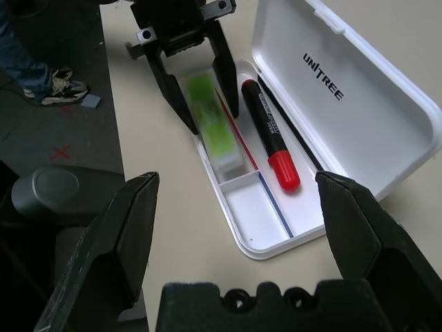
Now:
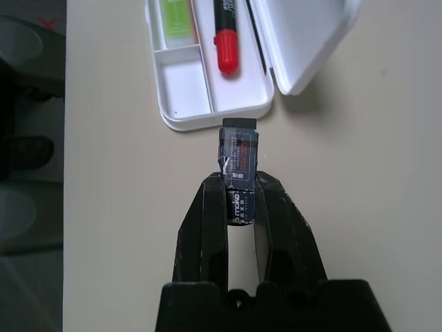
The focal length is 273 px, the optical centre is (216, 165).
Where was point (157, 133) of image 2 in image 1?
[239, 267]
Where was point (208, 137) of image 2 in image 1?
[292, 261]
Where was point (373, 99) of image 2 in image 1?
[439, 187]
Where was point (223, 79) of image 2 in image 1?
[289, 197]
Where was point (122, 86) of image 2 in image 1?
[190, 223]
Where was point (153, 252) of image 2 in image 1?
out of view
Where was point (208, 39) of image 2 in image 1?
[262, 161]
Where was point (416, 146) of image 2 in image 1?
out of view
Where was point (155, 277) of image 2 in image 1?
out of view
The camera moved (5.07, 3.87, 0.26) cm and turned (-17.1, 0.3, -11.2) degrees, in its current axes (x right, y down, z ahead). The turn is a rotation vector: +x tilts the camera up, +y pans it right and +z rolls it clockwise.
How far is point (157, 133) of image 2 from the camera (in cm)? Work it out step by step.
Same point in image 1: (239, 267)
Lens distortion: small
Without the rotation = (239, 267) rotated by (17.1, -0.3, 11.2) degrees = (225, 184)
Shift in x = 225 - 157 = 68 px
Pixels from centre = 225 - 216 = 9 px
Depth = (focal length * move right - pixels from centre * move ahead) / shift = (273 * 5.07 - 9 * 0.26) / 68 = (1384.11 - 2.34) / 68 = 1381.77 / 68 = 20.3 cm
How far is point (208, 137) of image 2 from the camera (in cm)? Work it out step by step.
Same point in image 1: (292, 261)
Lens distortion: small
Without the rotation = (292, 261) rotated by (17.1, -0.3, 11.2) degrees = (275, 188)
Shift in x = 275 - 208 = 67 px
Pixels from centre = 275 - 216 = 59 px
Depth = (focal length * move right - pixels from centre * move ahead) / shift = (273 * 5.07 - 59 * 0.26) / 67 = (1384.11 - 15.34) / 67 = 1368.77 / 67 = 20.4 cm
